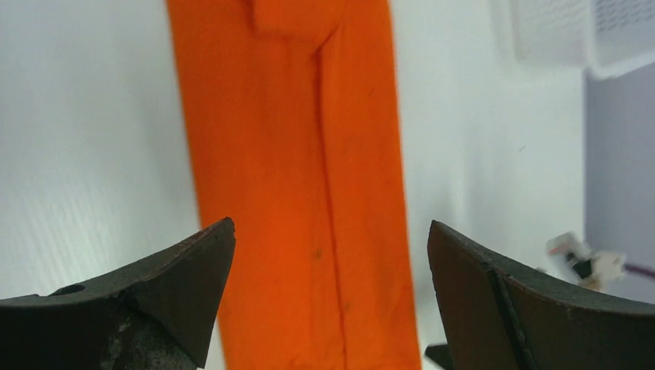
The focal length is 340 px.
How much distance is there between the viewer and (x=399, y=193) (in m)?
0.385

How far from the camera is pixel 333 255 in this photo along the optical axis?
0.353m

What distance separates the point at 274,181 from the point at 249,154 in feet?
0.111

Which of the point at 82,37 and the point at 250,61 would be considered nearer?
the point at 82,37

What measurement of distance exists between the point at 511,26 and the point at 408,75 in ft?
0.667

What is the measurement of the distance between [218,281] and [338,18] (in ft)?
0.944

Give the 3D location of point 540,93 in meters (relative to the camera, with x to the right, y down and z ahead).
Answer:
(0.323, -0.138, 0.502)

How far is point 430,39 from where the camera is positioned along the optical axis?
389mm

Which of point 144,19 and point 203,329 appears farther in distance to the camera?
point 144,19

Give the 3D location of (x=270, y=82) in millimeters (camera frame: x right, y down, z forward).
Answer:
(-51, -92, 303)

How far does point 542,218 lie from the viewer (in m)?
0.536

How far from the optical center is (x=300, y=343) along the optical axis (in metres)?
0.341

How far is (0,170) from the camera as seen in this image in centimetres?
22.5

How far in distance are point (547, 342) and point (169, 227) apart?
0.272m

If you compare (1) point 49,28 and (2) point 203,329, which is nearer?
(2) point 203,329

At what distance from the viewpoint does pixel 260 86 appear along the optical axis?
299 mm

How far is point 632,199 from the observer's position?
1.886 feet

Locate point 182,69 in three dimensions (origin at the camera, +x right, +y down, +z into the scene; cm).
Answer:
(-11.5, -9.2, 26.8)

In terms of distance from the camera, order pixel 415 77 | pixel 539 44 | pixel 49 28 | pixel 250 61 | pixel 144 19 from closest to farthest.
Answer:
1. pixel 49 28
2. pixel 144 19
3. pixel 250 61
4. pixel 415 77
5. pixel 539 44

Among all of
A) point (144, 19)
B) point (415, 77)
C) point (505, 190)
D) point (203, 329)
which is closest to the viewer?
point (203, 329)

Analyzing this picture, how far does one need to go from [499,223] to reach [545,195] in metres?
0.121

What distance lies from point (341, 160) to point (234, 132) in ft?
0.361

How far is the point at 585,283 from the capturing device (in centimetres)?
28.1
